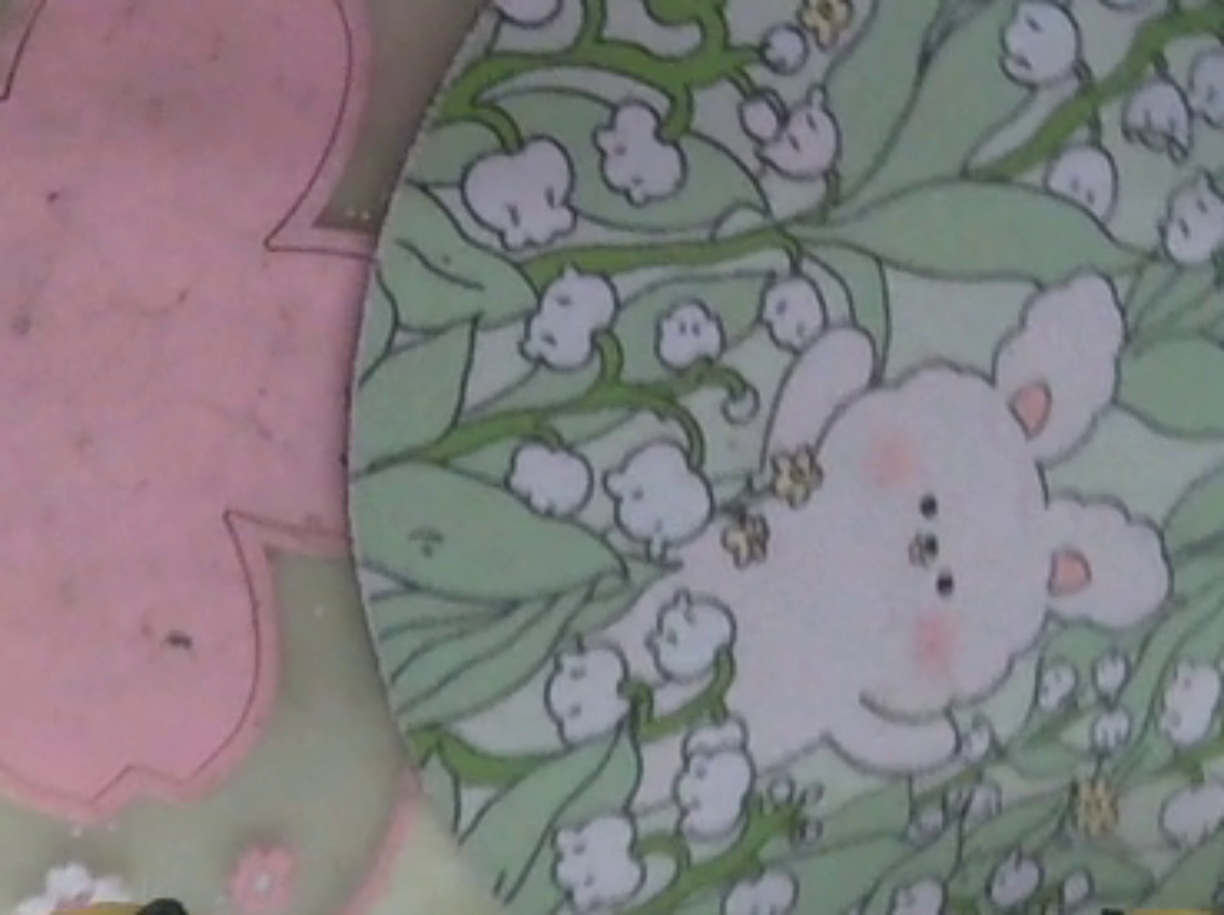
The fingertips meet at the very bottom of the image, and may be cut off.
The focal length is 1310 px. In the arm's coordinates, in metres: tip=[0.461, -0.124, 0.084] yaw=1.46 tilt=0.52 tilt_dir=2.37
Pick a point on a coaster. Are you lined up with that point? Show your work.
Coaster: pixel (920, 492)
Going straight down, the gripper lands at: (456, 675)
Gap right in the image ~ 0.063 m
Gap up in the image ~ 0.020 m
Image right, in the arm's axes = (cos(yaw), sin(yaw)) = (cos(1.46), sin(1.46)) = (0.111, 0.994)
Image up, in the arm's axes = (-sin(yaw), cos(yaw)) = (-0.994, 0.111)
Move = gap right * image right + gap up * image up = 0.063 * (0.111, 0.994) + 0.020 * (-0.994, 0.111) = (-0.013, 0.065) m
New position = tip + move = (0.461, -0.124) + (-0.013, 0.065) = (0.448, -0.059) m
Length of the move = sqrt((-0.013)**2 + 0.065**2) = 0.066 m
Lined up (within 0.02 m)? 0.066 >= 0.02, so no
